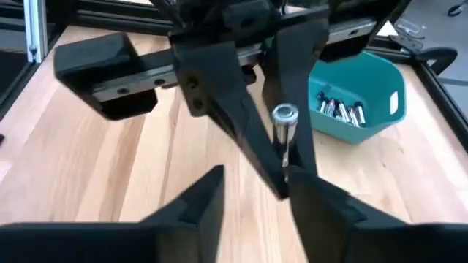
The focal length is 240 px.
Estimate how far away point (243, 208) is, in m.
0.295
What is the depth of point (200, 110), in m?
0.147
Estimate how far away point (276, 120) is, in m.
0.107
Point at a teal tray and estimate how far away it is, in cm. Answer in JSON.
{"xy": [361, 79], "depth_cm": 41.3}
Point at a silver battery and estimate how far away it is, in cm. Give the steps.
Pixel: (285, 114)
Edges: (285, 104), (285, 166)
Apparent size = 166 - 104 = 62 px
Real size: about 3.0 cm
Depth = focal length * real size / apparent size = 240 * 3.0 / 62 = 11.6 cm
